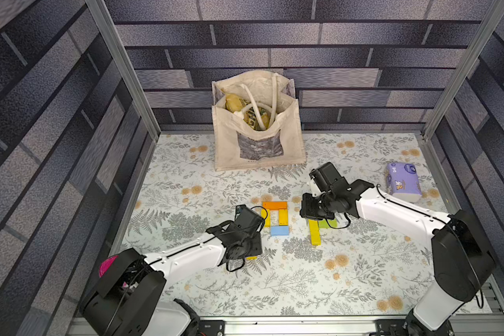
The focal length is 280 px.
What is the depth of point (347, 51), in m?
0.999
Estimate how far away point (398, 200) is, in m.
0.576
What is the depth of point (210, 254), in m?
0.585
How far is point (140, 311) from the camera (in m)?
0.425
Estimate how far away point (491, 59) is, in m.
0.906
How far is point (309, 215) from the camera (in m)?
0.784
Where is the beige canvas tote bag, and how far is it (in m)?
(257, 118), 0.975 m
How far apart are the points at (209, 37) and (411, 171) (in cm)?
85.1
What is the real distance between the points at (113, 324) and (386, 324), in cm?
66.9
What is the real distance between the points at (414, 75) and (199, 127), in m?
0.902
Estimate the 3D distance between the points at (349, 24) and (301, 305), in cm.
87.5
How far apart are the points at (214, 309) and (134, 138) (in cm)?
69.9
